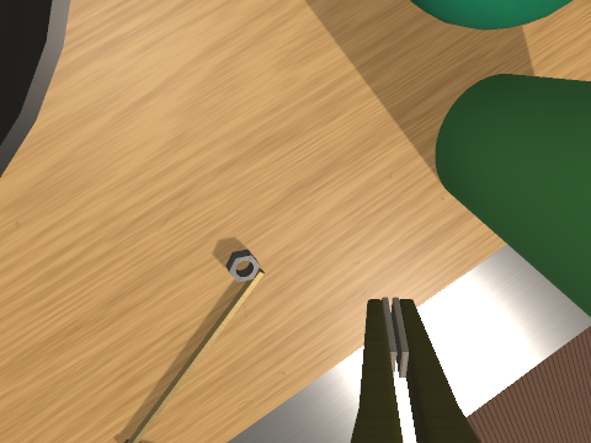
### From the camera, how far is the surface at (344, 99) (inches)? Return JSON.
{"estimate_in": 7.0}

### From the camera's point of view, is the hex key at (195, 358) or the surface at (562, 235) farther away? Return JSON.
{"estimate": "hex key at (195, 358)"}

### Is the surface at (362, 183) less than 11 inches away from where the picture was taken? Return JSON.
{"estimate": true}

